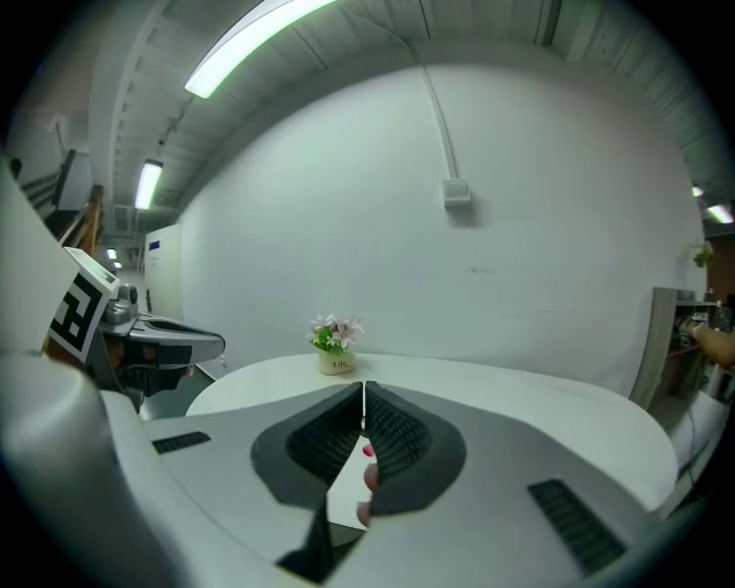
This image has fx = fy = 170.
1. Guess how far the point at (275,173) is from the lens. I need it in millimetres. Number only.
798
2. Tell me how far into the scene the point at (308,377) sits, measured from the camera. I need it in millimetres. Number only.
495
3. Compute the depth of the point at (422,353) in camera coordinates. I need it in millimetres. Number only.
610
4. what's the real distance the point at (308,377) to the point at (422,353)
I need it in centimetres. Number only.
40.2
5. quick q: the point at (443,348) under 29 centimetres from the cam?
no
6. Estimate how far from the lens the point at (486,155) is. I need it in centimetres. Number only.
44.8
